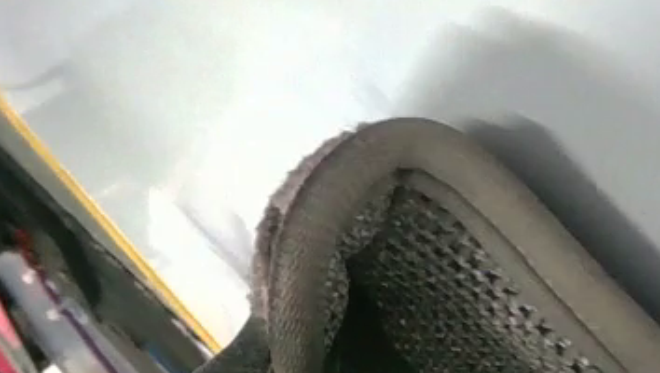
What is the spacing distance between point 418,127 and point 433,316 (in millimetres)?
26

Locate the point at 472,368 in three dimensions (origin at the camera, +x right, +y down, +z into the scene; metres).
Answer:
(0.019, 0.024, 0.106)

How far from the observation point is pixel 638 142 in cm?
8.7

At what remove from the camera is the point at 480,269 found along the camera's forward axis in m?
0.100

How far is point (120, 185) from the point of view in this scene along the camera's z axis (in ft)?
0.877

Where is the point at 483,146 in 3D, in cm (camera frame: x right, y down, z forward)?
(2.0, -0.5, 10.6)

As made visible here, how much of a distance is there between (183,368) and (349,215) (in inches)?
11.59

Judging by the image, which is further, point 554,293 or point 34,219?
point 34,219

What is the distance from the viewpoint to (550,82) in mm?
92

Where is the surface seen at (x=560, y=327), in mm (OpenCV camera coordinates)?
(28, 17, 96)

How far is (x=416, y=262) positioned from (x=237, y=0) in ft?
0.189

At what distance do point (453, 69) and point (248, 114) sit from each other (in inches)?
2.53

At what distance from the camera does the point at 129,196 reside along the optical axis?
267mm

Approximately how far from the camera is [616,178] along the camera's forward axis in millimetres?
92

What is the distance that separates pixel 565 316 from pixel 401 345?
25mm

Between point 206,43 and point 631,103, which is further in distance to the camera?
point 206,43

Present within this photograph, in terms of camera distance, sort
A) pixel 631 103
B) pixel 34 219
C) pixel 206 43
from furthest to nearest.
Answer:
pixel 34 219 > pixel 206 43 > pixel 631 103

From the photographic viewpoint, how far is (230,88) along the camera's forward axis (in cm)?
15.8

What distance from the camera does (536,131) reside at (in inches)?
3.85

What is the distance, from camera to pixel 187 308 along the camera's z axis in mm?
295

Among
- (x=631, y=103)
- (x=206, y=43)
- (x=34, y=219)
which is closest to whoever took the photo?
(x=631, y=103)

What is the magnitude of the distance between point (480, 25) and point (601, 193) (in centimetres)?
2.5
